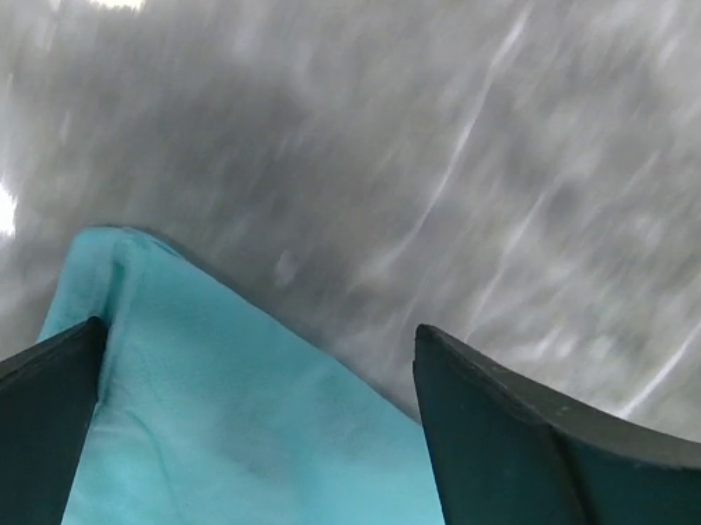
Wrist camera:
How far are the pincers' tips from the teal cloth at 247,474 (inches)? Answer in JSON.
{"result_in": 2.1}
